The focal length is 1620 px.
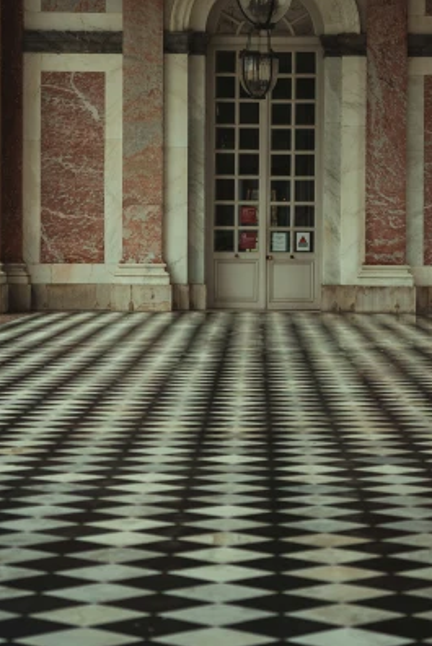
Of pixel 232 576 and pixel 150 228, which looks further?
pixel 150 228

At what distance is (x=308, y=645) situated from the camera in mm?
4711

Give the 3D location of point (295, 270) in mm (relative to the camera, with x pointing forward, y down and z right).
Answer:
(23692, -761, 1167)

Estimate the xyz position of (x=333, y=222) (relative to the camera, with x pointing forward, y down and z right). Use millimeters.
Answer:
(23238, -1449, 1685)

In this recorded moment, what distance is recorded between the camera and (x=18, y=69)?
22.9m

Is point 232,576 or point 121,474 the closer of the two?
point 232,576

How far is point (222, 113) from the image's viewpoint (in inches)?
927

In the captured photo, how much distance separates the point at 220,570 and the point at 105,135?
17.8 meters

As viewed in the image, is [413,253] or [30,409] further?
[413,253]

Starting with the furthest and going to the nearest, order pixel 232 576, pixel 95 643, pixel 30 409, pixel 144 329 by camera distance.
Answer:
pixel 144 329 > pixel 30 409 > pixel 232 576 > pixel 95 643

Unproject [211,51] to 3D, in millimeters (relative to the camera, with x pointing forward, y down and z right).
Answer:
(23483, -3964, -75)

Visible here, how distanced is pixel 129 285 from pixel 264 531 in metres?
16.5

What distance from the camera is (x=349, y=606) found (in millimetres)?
5201

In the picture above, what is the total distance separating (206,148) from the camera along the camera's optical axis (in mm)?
23531

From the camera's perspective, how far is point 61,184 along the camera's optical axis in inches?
912

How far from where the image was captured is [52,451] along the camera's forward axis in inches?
349

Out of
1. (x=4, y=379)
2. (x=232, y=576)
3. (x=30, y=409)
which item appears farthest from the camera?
(x=4, y=379)

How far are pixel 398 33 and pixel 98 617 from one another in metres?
18.7

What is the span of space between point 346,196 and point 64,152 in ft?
13.4

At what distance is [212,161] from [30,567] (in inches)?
711

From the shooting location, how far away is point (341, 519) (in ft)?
22.3

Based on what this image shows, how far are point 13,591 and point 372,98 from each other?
1809cm

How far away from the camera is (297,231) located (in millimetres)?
23639
